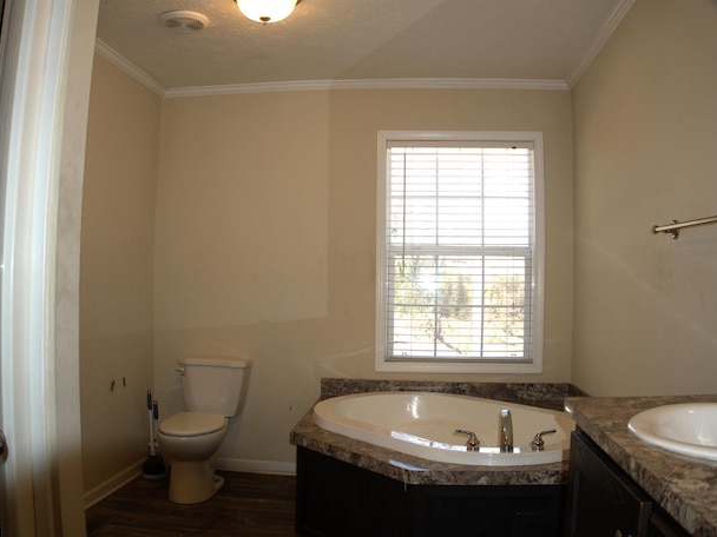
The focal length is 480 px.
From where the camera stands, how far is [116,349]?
9.01ft

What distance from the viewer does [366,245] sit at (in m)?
3.01

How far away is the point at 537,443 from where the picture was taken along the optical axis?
204 centimetres

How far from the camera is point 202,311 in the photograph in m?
3.11

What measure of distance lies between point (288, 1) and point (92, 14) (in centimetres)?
126

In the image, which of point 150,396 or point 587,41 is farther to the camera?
point 150,396

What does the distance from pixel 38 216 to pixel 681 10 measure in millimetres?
2141

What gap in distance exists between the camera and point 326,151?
304cm

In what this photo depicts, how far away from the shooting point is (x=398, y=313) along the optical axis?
3.03 m

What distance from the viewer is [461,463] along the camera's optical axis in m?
1.87

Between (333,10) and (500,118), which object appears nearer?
(333,10)

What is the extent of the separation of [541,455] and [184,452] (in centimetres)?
179

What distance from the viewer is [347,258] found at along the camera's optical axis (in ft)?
9.90

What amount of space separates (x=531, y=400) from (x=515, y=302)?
1.97 feet

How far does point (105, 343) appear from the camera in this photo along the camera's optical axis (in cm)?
266

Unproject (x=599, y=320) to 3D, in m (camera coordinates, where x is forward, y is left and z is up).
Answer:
(2.51, -1.27, -0.28)

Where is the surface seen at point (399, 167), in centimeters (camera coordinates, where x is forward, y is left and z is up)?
(303, -26, 64)

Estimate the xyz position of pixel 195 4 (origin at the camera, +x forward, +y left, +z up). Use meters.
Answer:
(2.16, 0.75, 1.21)

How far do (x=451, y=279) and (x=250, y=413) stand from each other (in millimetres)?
1554

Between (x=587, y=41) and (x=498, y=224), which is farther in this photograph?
(x=498, y=224)

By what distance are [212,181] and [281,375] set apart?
1.34 m
